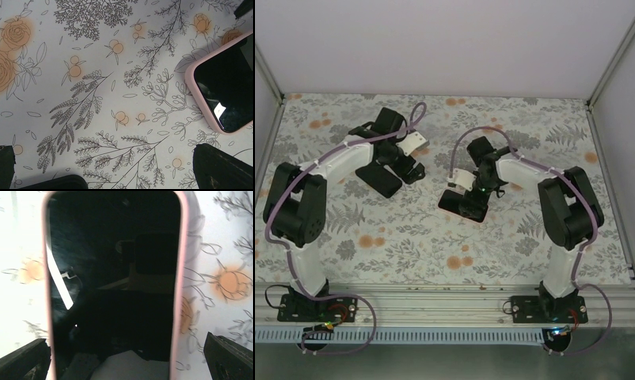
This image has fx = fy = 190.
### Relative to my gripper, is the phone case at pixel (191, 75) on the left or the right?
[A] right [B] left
[A]

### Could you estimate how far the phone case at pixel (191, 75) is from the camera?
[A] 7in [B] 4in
[A]

